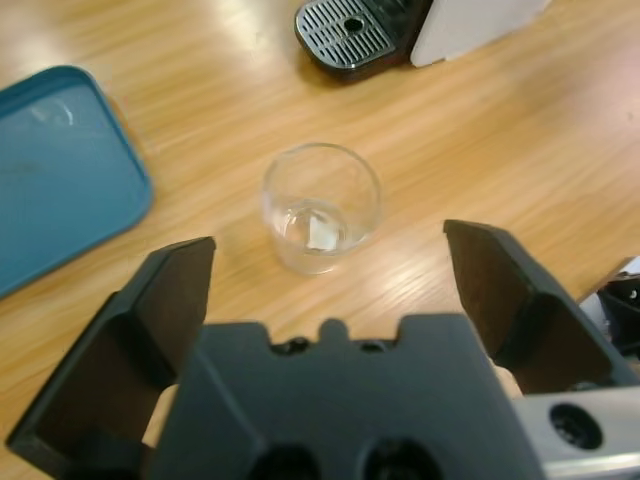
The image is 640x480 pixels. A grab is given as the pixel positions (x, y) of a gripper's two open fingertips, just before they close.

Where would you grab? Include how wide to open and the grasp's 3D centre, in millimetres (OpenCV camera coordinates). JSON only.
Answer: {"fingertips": [[255, 194], [383, 226]], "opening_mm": 90, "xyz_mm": [-4, -34, 204]}

